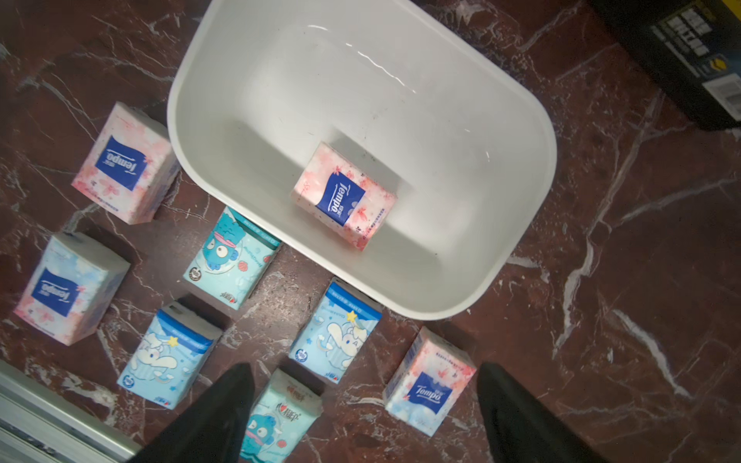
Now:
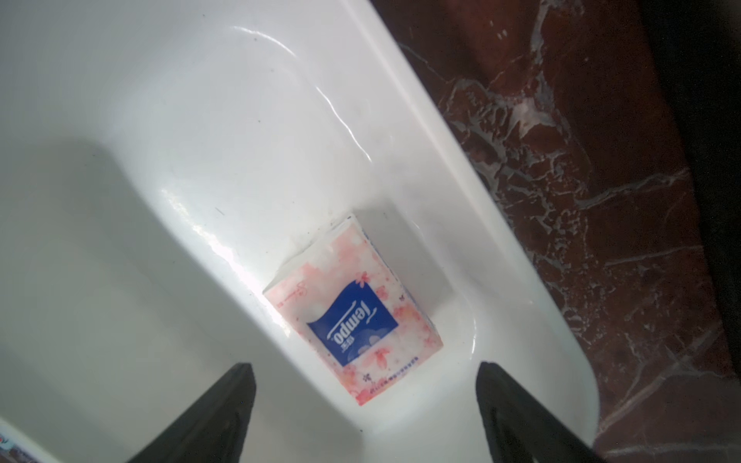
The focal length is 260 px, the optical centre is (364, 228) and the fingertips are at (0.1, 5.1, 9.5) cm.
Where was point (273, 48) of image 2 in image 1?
[316, 31]
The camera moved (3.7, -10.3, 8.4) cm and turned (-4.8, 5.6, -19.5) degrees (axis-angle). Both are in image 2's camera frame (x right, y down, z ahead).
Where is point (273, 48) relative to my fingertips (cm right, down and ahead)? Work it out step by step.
Same point in image 1: (316, 31)
Lens distortion: small, but non-square pixels can throw off triangulation
Estimated depth ≈ 11.9 cm
Right of the camera ≈ -4.2 cm
Down from the camera ≈ -7.7 cm
Offset = (right, down, depth) − fingertips = (-4.2, -7.7, 11.9) − (0.1, 5.1, 9.5) = (-4.3, -12.8, 2.4) cm
Is that point where the fingertips would close? no
